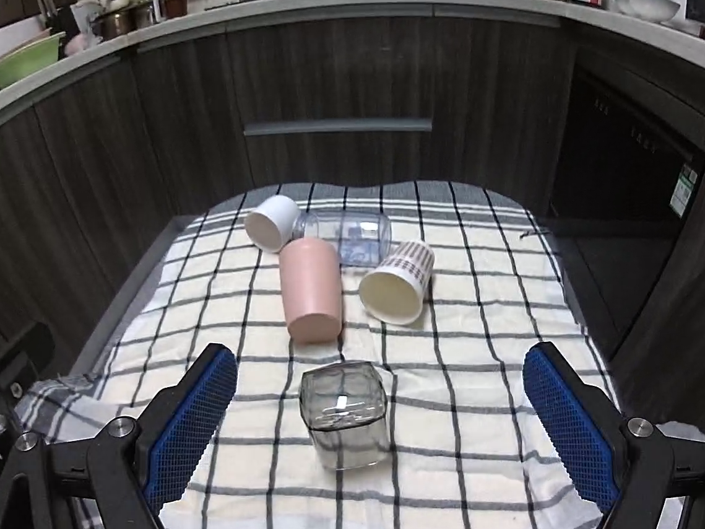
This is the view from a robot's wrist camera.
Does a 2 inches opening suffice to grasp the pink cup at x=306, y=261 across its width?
No

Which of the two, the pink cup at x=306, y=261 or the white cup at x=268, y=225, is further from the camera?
The white cup

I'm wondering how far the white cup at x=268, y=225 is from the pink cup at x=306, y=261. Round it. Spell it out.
Five inches

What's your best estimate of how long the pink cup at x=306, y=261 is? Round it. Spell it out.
Five inches

